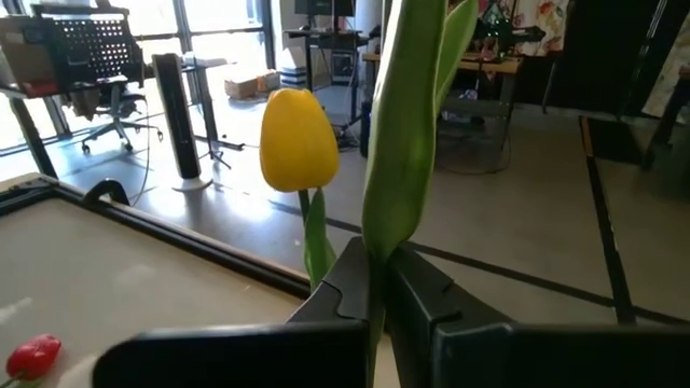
### Looking at this photo, what's the depth of the leaf at (380, 253)?
A: 19.0 centimetres
B: 39.5 centimetres
C: 9.2 centimetres
D: 82.1 centimetres
C

### the depth at pixel (371, 272)?
A: 8.3 centimetres
B: 13.5 centimetres
A

### How far off is pixel (416, 36) from whoever took this picture?
A: 31.5 centimetres
B: 16.0 centimetres
C: 8.1 centimetres
D: 4.1 centimetres
C

### What's the depth of pixel (552, 75) in this frame?
A: 796.6 centimetres
B: 428.3 centimetres
B

### For this image, determine the depth of pixel (21, 219).
A: 88.3 centimetres
B: 62.1 centimetres
B

### Judging from the image, how far is the leaf at (380, 253) from pixel (382, 100)?
A: 1.8 centimetres
B: 3.9 centimetres
B

### Next, the distance between pixel (371, 272) and pixel (668, 54).
A: 3875.0 centimetres
B: 536.5 centimetres
C: 1037.1 centimetres
D: 2004.7 centimetres
B

### Where along the depth axis is pixel (382, 100), counting from the camera?
A: 16.9 centimetres
B: 8.7 centimetres
C: 4.5 centimetres
D: 33.0 centimetres
B

